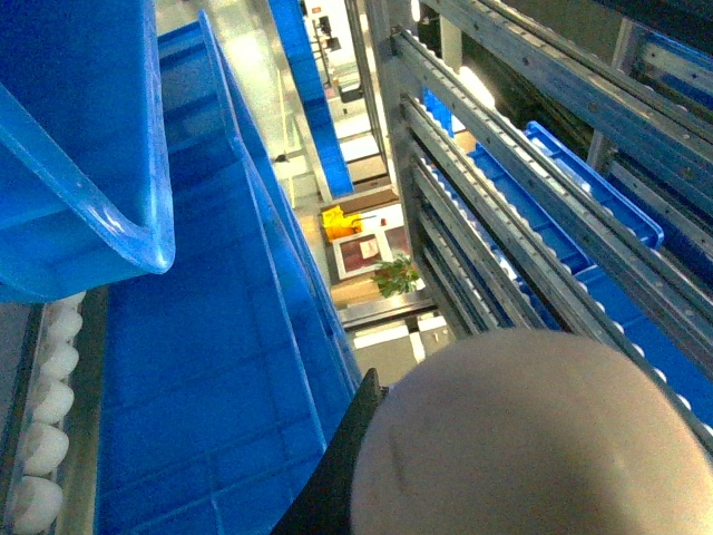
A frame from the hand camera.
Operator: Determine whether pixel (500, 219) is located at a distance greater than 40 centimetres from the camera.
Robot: Yes.
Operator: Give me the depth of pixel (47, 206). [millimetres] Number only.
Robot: 98
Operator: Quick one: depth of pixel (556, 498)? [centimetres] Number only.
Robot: 6.2
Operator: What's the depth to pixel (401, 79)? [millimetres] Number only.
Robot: 892
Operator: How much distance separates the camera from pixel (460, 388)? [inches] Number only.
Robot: 3.0
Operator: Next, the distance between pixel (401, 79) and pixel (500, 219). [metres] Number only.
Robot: 0.391
